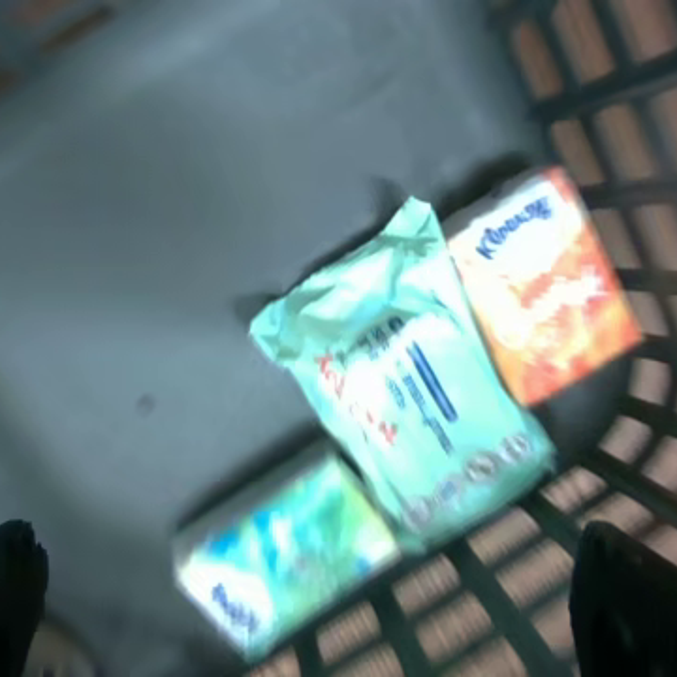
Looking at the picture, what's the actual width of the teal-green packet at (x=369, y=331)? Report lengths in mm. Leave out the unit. 65
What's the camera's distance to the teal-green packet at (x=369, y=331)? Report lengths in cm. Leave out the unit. 22.5
